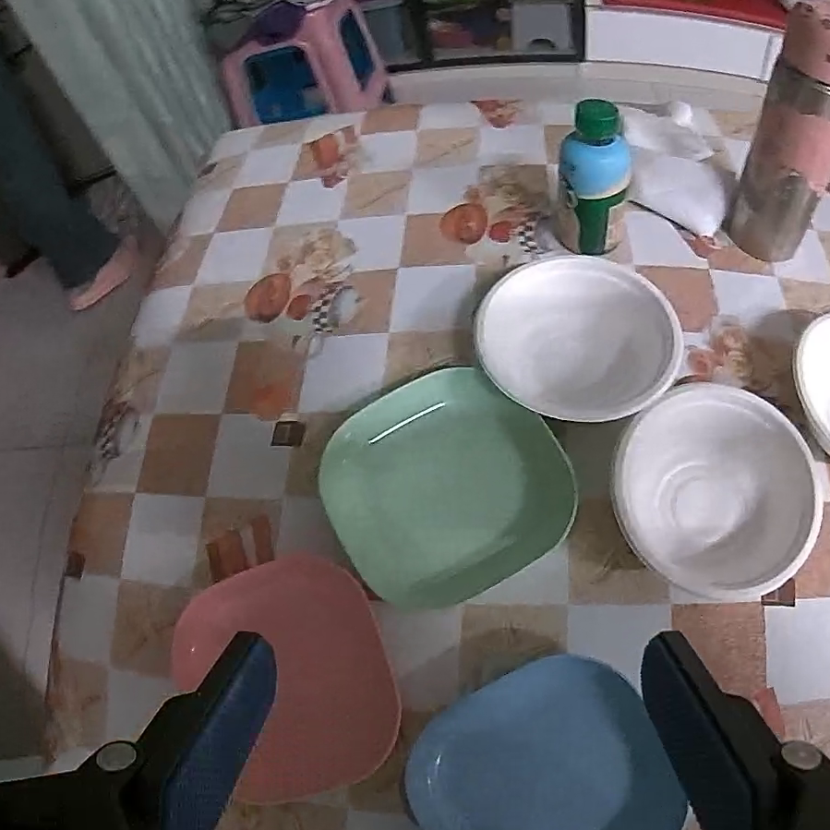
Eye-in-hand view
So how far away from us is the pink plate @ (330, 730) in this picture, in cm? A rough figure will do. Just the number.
33

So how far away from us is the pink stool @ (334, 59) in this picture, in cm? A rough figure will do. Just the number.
104

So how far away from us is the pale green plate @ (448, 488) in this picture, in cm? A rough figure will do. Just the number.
38

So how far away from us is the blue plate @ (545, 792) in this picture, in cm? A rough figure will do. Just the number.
30

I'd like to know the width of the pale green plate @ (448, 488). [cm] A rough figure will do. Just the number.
16

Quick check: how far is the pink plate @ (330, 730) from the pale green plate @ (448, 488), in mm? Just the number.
179

